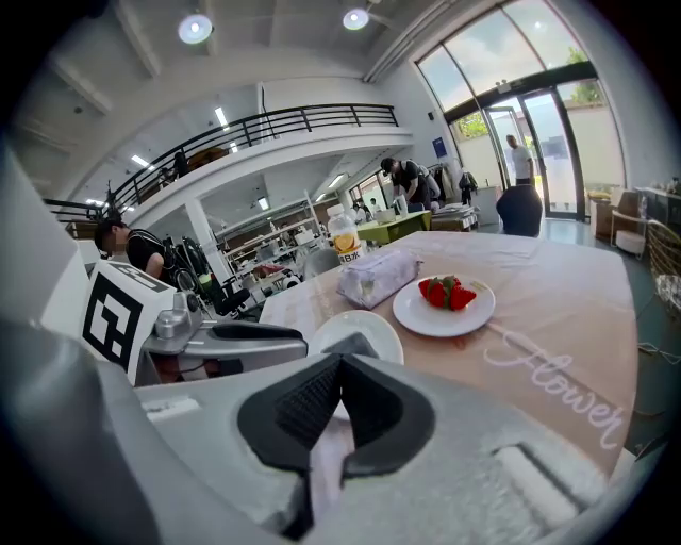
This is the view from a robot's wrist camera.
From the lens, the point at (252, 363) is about 0.10 metres away.
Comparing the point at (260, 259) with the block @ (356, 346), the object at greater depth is the point at (260, 259).
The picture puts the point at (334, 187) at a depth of 4.75 metres.
